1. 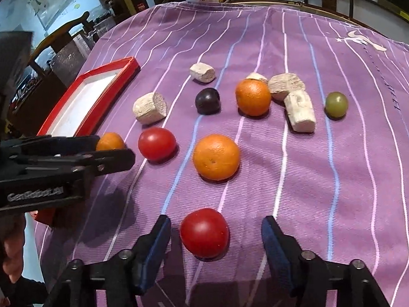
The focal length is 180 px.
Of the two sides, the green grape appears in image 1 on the right.
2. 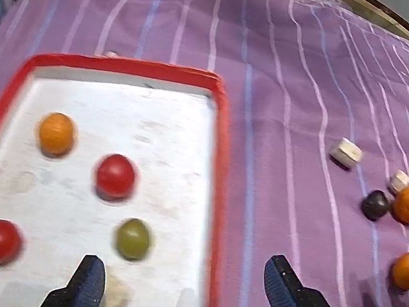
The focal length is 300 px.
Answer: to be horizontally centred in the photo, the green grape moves right.
